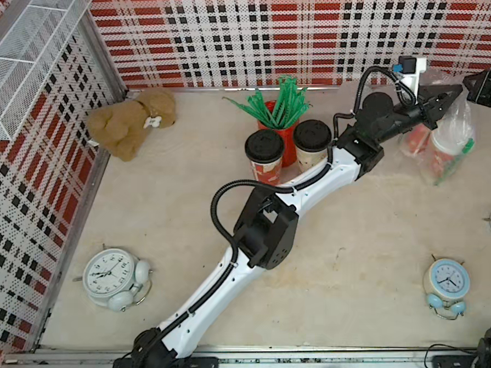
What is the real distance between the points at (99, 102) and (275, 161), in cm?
62.1
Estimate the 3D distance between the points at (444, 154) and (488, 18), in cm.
47.3
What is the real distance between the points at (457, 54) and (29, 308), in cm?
125.1
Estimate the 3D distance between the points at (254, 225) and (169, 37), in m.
0.675
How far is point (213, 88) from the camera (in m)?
1.274
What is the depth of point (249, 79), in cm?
127.1
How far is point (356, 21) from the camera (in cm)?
110.4
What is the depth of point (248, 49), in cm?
117.0
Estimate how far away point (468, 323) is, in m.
0.823
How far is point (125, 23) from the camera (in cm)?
108.6
